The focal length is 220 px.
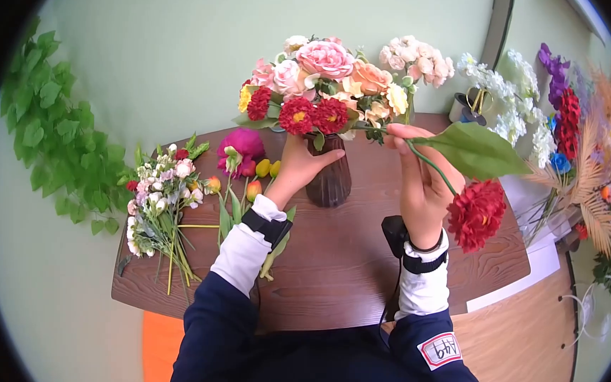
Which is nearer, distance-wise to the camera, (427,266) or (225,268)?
(427,266)

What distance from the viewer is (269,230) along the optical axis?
12.55 inches

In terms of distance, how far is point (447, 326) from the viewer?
237 mm

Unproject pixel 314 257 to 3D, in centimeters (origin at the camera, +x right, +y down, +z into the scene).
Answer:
(1.7, 13.4, 43.0)

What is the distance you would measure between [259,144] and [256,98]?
33.3 cm

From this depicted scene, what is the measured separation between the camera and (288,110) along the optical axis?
9.32 inches

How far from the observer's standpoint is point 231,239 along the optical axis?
30.0 cm

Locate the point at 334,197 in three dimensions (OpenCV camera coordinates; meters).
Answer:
(0.059, 0.014, 0.452)

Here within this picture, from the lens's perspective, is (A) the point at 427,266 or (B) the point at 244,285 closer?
(A) the point at 427,266

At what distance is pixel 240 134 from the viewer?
54.6 cm

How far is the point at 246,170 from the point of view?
0.54m

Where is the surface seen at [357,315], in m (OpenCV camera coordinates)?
(0.094, 0.229, 0.349)

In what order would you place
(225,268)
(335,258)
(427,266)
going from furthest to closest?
(335,258) → (225,268) → (427,266)

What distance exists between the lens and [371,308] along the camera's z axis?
352 mm

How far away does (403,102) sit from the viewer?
0.778ft

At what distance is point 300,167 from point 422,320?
0.30 m

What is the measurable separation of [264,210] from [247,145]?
28.7cm

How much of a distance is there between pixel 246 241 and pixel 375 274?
260 millimetres

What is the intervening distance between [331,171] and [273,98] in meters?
0.18

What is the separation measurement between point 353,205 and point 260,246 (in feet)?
0.84

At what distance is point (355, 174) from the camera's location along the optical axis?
56.2 cm

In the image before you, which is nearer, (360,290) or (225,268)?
(225,268)

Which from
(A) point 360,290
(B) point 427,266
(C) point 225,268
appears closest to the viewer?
(B) point 427,266
